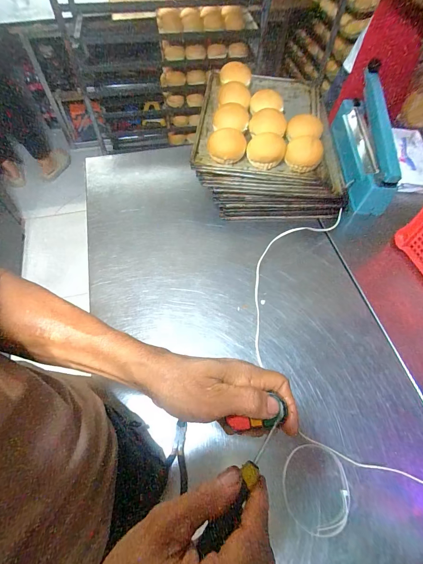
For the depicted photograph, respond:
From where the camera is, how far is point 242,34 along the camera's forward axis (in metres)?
1.220

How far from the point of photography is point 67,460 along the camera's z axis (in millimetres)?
277

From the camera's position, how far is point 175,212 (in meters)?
0.768

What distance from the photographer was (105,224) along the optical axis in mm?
739

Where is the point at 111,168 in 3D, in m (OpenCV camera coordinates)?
(-0.299, -0.339, 0.842)

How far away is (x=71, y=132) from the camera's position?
1.853 metres

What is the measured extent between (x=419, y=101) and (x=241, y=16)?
839 mm

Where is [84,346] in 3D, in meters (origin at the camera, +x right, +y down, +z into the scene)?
(-0.124, 0.063, 0.274)

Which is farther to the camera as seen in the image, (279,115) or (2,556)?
(279,115)

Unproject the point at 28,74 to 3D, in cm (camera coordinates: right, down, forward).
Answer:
(-103.1, -116.6, 157.7)

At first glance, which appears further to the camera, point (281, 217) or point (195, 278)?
point (281, 217)

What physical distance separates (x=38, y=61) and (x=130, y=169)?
1258mm

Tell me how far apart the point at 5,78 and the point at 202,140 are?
4.446 feet

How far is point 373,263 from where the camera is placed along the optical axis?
0.763 meters

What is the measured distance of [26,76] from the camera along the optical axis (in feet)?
5.213

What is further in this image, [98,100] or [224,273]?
[98,100]

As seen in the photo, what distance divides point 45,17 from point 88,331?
5.475ft

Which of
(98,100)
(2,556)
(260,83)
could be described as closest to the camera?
(2,556)

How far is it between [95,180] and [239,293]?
1.778 feet

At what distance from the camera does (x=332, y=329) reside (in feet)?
2.008

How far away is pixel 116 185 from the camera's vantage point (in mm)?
810

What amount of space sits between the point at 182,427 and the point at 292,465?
20.0 cm

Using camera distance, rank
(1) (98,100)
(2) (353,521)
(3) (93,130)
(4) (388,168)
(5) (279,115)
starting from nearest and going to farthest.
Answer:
(2) (353,521) < (4) (388,168) < (5) (279,115) < (1) (98,100) < (3) (93,130)
